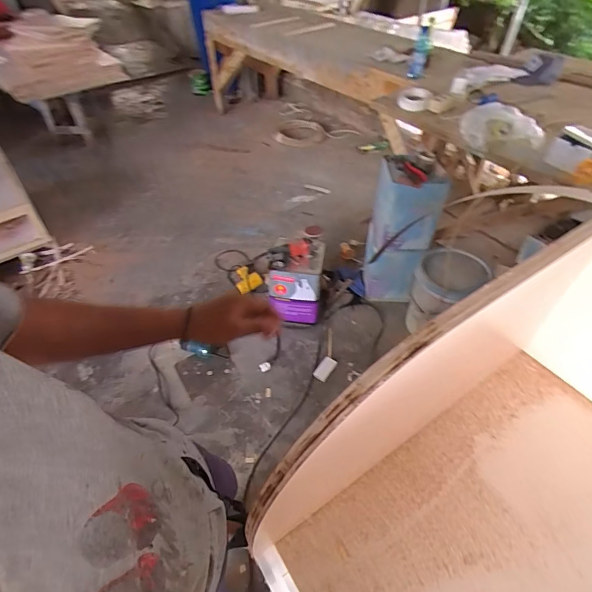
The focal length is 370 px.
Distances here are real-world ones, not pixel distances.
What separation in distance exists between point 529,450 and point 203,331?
1.577 ft

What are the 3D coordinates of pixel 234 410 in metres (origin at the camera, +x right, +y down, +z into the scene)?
(-0.254, 0.471, 1.538)

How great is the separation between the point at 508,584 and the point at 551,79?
82.90 inches

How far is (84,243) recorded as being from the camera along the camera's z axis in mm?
2288

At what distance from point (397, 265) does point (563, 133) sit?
784 millimetres

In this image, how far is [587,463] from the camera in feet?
1.675

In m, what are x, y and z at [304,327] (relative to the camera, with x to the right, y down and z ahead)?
(0.044, 0.154, 1.838)

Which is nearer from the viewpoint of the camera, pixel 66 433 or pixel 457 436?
pixel 66 433

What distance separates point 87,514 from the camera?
0.240 metres

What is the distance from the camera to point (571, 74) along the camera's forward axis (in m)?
1.777

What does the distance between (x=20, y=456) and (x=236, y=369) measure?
1494 mm

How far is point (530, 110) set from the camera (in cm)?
151.3

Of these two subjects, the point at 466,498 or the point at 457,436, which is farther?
the point at 457,436

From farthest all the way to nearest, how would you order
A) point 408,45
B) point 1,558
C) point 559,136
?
point 408,45
point 559,136
point 1,558

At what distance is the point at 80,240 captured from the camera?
91.63 inches

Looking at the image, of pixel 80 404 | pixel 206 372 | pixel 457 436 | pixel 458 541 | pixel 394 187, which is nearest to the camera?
pixel 80 404

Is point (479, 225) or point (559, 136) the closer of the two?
point (559, 136)

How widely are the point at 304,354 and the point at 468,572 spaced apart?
4.390 feet

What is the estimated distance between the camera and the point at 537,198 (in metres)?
1.338

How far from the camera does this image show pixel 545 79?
1.749m

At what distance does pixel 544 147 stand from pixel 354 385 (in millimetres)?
1316

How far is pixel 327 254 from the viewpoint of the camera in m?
2.251

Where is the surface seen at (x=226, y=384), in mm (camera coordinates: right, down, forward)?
(-302, 385, 1622)
